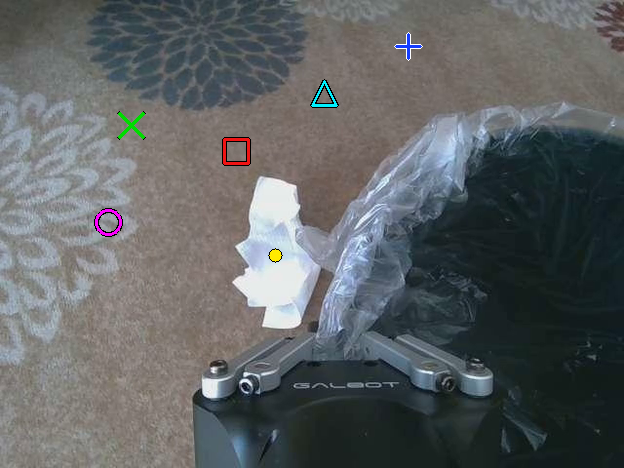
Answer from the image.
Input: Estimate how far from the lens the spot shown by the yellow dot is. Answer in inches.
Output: 17.4 in.
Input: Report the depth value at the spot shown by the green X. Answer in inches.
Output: 22.5 in.
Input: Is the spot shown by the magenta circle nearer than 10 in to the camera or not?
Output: No.
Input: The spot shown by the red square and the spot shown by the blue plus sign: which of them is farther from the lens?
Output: The spot shown by the blue plus sign.
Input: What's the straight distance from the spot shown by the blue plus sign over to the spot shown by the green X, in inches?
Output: 20.3 in.
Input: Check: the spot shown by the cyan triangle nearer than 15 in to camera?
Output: No.
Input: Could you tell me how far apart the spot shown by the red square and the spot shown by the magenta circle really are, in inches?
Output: 8.0 in.
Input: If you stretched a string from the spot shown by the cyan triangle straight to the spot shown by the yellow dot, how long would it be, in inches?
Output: 13.4 in.
